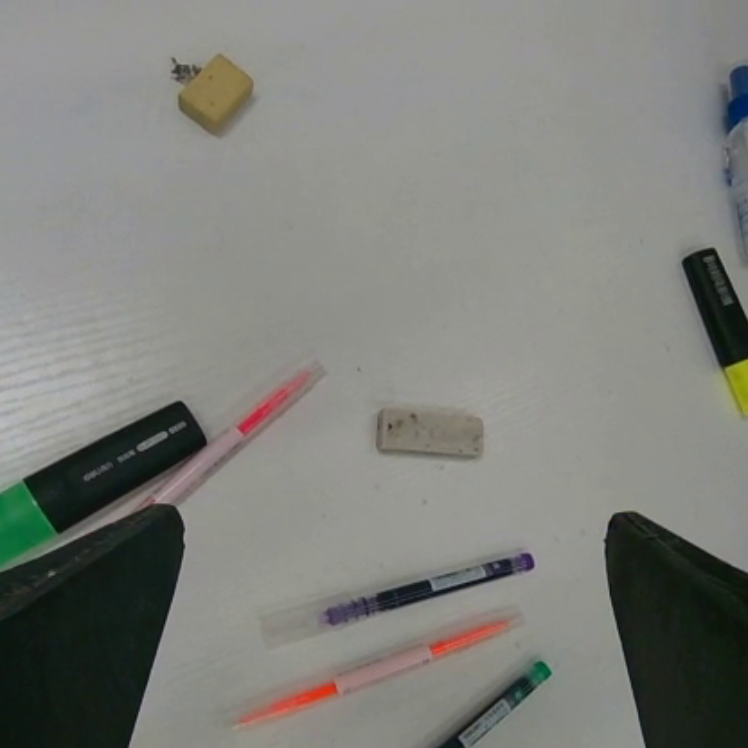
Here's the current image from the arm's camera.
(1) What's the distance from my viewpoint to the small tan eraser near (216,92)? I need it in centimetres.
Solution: Somewhere near 34.1 cm.
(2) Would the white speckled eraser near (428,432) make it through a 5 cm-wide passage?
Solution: yep
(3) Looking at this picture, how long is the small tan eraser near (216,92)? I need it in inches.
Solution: Approximately 1.4 in.
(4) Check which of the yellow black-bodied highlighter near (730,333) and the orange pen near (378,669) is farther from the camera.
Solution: The yellow black-bodied highlighter, it's more distant.
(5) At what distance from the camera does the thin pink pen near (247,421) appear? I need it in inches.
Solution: Depth: 12.8 in.
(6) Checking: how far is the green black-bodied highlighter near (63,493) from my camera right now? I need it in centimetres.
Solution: About 28.9 cm.
